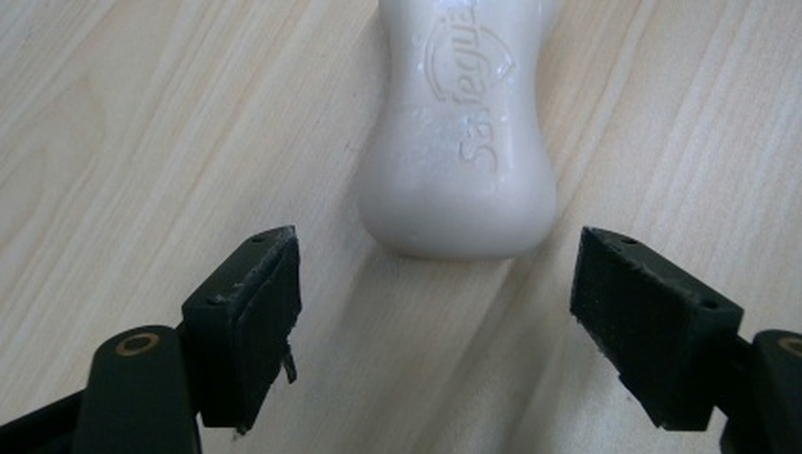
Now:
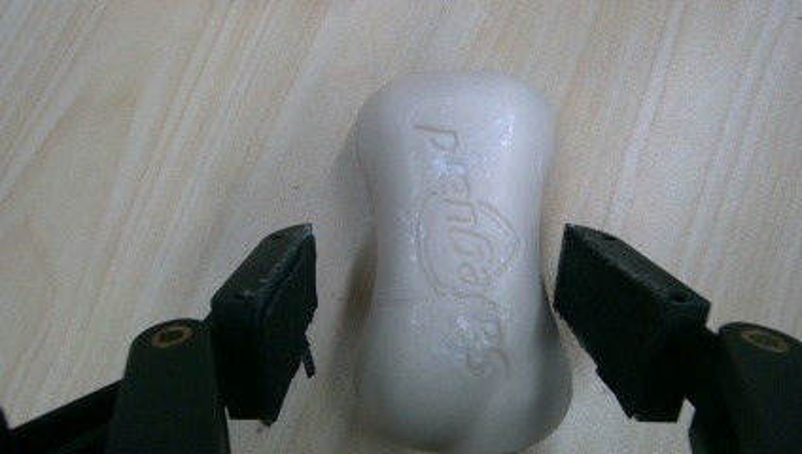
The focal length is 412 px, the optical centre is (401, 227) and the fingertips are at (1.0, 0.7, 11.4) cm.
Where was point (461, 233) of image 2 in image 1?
[464, 52]
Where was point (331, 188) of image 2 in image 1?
[355, 56]
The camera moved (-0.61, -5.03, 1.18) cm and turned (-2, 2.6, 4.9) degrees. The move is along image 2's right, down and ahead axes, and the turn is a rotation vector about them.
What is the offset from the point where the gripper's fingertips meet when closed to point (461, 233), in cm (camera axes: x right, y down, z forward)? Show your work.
Same point in image 1: (464, 52)
Lens distortion: small
With the camera's turn undone = (464, 52) rotated by (2, -2.6, -4.9) degrees = (430, 32)
Parallax in y = 32 - 233 = -201 px
Pixels from centre = 32 - 227 = -195 px
Depth = (focal length * move down - pixels from centre * move ahead) / parallax = (412 * (-5.03) - (-195) * 1.18) / (-201) = (-2072.36 - (-230.1)) / (-201) = -1842.26 / (-201) = 9.2 cm
Right of the camera = (x - centre x) * depth / focal length = (461 - 401) * 9.2 / 412 = 1.3 cm
Down from the camera = (y - centre y) * depth / focal length = (233 - 227) * 9.2 / 412 = 0.1 cm
From the fingertips = (right, down, depth) - fingertips = (1.3, 0.1, 9.2) - (1.0, 0.7, 11.4) = (0.3, -0.6, -2.2) cm
Between the fingers? maybe
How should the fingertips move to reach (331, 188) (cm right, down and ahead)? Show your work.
Same point in image 1: (355, 56)
Lens distortion: small
With the camera's turn undone = (355, 56) rotated by (2, -2.6, -4.9) degrees = (320, 43)
Parallax in y = 43 - 188 = -145 px
Pixels from centre = 43 - 227 = -184 px
Depth = (focal length * move down - pixels from centre * move ahead) / parallax = (412 * (-5.03) - (-184) * 1.18) / (-145) = (-2072.36 - (-217.12)) / (-145) = -1855.24 / (-145) = 12.8 cm
Right of the camera = (x - centre x) * depth / focal length = (331 - 401) * 12.8 / 412 = -2.2 cm
Down from the camera = (y - centre y) * depth / focal length = (188 - 227) * 12.8 / 412 = -1.2 cm
From the fingertips = (right, down, depth) - fingertips = (-2.2, -1.2, 12.8) - (1.0, 0.7, 11.4) = (-3.2, -1.9, 1.4) cm
Between the fingers? no
